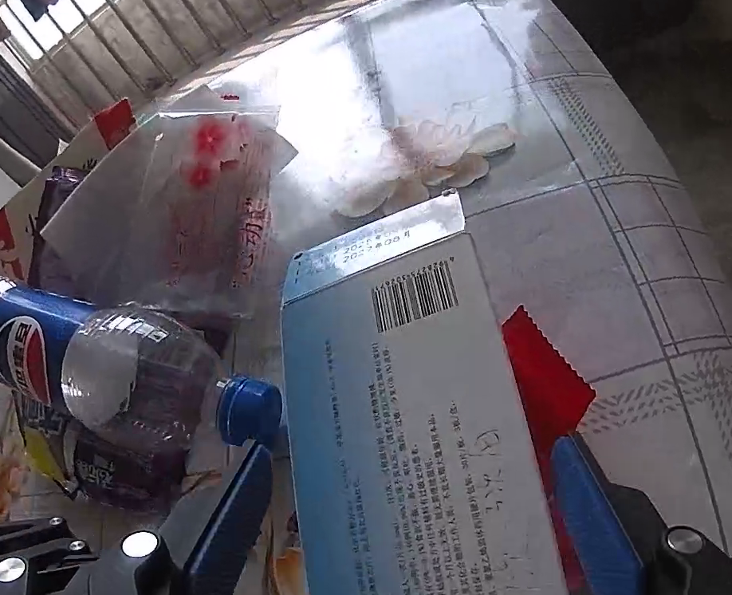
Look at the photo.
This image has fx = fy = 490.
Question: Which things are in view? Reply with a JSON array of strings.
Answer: ["blue and white box", "plastic Pepsi bottle", "clear plastic bag with red print", "red wrapper", "dark purple packaging", "patterned tablecloth", "metal bars", "gripper jaws"]

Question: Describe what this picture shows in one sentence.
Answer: A gripper with blue-padded jaws is at a blue and white box with a barcode, on a table with a patterned cover that also holds a Pepsi bottle, plastic packaging and red wrappers.

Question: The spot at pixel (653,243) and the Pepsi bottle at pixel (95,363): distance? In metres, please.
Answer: 0.260 m

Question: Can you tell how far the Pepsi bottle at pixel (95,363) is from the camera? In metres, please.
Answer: 0.200 m

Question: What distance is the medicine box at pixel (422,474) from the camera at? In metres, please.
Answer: 0.124 m

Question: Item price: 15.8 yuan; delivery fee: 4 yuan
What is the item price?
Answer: 15.8 yuan

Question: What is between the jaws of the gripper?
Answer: A blue and white box

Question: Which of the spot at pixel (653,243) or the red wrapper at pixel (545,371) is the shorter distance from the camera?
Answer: the red wrapper

